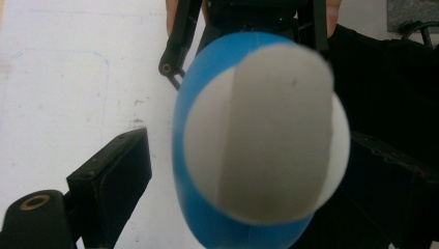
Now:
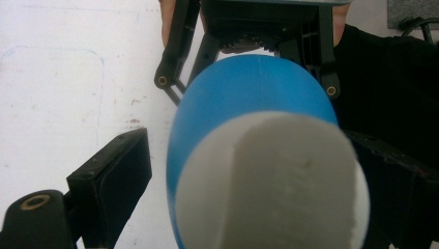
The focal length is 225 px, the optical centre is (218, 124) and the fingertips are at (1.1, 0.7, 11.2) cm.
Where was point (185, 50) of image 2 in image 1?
[188, 40]
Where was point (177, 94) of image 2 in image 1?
[179, 82]
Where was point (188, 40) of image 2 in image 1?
[191, 32]
